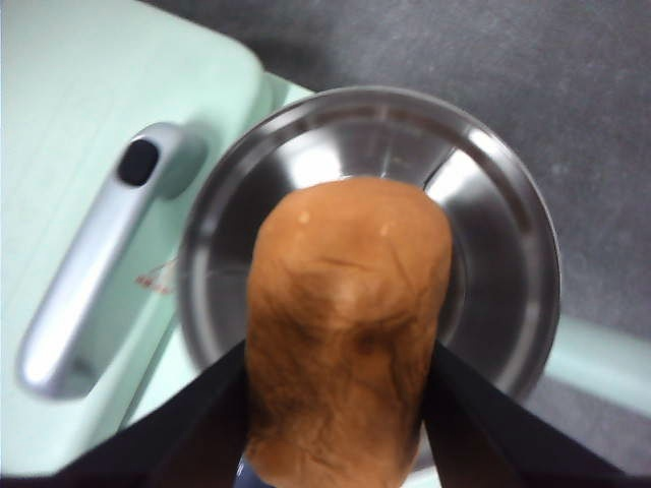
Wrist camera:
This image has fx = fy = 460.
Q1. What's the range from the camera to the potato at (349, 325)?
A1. 3.5 inches

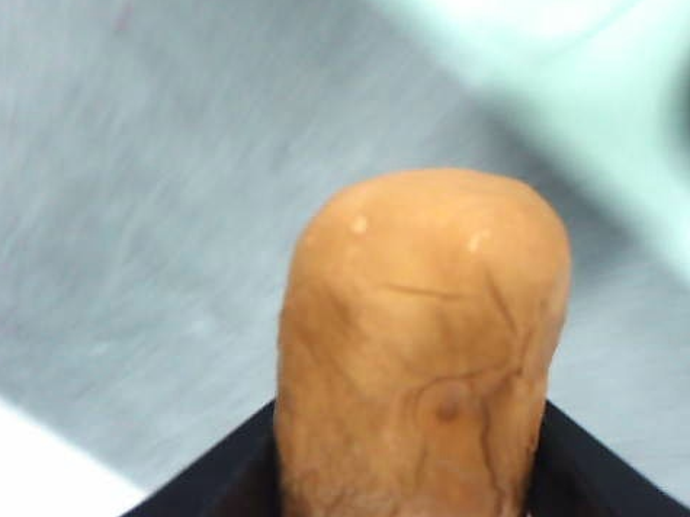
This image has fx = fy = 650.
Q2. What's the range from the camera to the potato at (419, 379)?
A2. 3.5 inches

